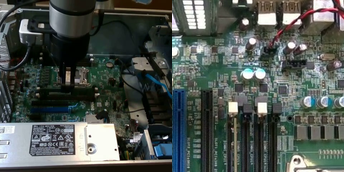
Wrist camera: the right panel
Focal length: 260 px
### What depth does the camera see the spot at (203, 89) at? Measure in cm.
18.8 cm

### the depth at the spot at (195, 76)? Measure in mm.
193 mm

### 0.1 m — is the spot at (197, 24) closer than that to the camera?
no

